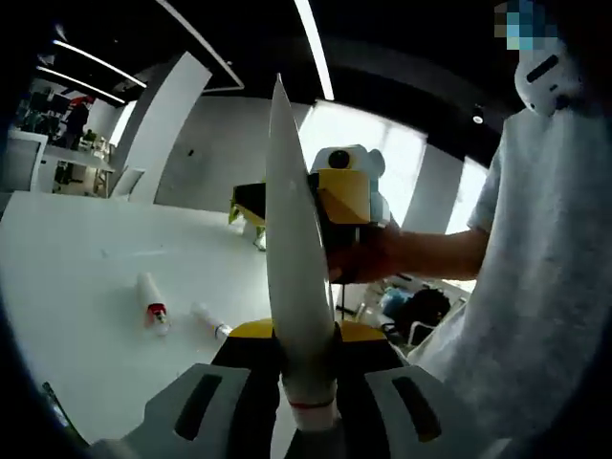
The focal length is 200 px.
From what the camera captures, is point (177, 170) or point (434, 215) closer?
point (434, 215)

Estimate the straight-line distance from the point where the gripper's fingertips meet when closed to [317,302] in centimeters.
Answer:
4.0

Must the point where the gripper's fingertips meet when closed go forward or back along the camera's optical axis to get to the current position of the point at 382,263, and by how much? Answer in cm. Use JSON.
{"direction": "forward", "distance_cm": 10.1}

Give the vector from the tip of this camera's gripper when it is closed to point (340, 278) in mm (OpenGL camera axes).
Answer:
(37, -4, -94)

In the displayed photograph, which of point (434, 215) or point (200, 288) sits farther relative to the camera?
point (434, 215)

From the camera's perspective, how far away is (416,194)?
2.419 meters

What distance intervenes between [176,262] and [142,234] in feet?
0.727

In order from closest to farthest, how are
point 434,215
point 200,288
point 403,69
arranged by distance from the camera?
point 200,288
point 403,69
point 434,215

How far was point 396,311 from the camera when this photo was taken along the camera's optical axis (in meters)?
1.714

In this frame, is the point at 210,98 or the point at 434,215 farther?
the point at 210,98

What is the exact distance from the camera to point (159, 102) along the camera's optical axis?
1.641 m

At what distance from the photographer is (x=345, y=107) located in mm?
2560

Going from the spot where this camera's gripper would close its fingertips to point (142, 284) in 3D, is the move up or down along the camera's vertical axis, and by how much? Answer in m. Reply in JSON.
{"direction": "down", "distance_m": 0.063}

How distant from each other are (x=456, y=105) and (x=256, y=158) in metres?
2.907

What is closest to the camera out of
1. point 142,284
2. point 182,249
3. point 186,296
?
point 142,284

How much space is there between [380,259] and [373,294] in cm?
214.4

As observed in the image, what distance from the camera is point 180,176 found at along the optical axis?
9.078ft

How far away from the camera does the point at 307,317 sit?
0.087m

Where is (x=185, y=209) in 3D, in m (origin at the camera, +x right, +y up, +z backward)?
(-0.864, 0.133, -1.208)

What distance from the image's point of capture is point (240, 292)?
55.6 centimetres

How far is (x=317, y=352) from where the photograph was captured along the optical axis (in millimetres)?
84

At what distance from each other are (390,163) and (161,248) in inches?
105.13

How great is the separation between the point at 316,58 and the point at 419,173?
6.358ft

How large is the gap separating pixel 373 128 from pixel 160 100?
9.621ft

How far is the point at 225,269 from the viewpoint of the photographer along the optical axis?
0.656m

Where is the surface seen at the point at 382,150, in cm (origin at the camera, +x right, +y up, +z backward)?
(99.4, 107.1, -249.6)

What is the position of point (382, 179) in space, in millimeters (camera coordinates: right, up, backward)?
(961, 657, -2500)
